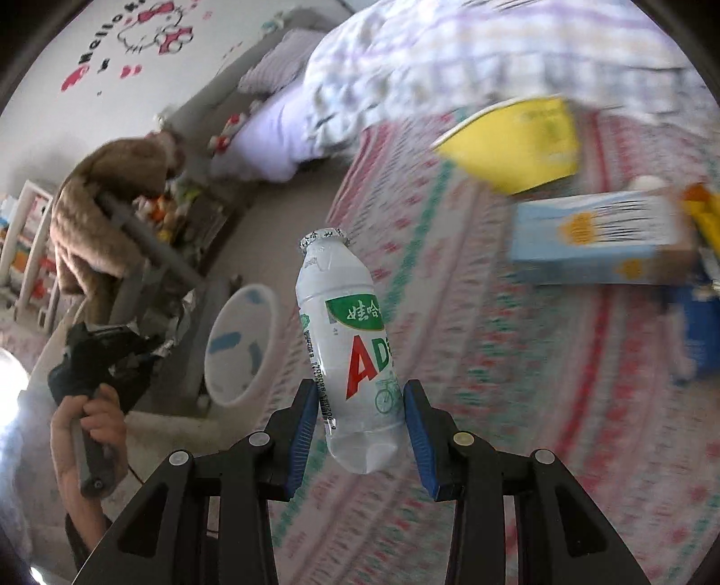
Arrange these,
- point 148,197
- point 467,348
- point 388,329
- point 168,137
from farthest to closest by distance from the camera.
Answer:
point 168,137, point 148,197, point 388,329, point 467,348

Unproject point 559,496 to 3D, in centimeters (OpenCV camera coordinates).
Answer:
(5.2, 4.7, 4.8)

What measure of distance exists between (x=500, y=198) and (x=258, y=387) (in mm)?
324

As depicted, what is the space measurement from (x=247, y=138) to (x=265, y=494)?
1.13 m

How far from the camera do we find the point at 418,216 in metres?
0.24

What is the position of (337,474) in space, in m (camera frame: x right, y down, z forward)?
(-0.019, 0.120, 0.187)

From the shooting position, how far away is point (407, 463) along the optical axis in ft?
0.54

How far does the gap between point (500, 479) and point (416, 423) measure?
37 millimetres

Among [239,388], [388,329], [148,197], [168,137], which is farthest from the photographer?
[168,137]

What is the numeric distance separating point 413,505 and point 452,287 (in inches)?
6.07

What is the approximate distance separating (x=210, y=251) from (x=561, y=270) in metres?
1.74

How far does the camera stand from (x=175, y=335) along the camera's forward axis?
11.62 inches

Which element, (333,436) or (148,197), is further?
(148,197)

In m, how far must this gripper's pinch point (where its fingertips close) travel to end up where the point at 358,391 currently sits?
0.03

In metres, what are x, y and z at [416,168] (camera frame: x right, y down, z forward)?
(0.059, -0.161, 0.266)

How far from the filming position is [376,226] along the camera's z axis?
0.27m

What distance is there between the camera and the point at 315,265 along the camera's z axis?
0.371 ft

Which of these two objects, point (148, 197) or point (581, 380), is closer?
point (581, 380)

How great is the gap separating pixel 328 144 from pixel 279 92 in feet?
3.60

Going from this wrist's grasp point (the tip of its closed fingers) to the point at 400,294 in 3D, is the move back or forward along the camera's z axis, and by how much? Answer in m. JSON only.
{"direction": "forward", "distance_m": 0.091}

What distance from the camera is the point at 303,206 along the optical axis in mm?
1038

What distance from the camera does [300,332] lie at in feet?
0.89

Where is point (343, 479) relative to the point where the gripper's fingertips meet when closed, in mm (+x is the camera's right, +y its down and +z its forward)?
(-15, 86, 54)

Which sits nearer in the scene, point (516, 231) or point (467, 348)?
point (516, 231)

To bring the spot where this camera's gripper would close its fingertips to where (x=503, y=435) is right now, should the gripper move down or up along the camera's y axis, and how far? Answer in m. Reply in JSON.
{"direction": "down", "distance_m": 0.033}

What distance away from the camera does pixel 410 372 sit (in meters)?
0.19

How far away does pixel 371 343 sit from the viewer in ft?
0.35
